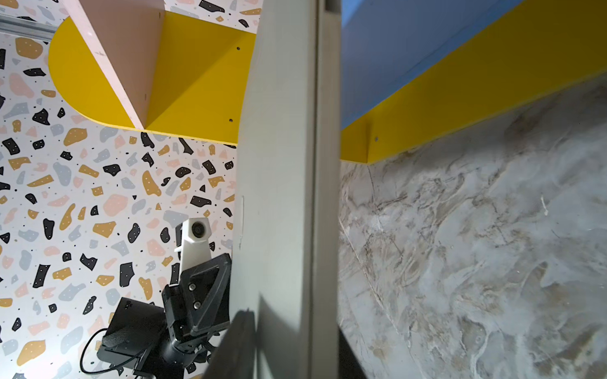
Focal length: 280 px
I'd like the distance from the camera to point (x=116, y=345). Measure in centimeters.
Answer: 33 centimeters
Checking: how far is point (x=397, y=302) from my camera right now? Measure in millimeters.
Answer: 444 millimeters
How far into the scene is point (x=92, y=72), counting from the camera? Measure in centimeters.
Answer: 38 centimeters
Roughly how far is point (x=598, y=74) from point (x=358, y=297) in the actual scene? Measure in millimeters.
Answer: 440 millimeters
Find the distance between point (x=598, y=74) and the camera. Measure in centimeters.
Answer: 24 centimeters
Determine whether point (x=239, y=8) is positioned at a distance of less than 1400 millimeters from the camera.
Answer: Yep
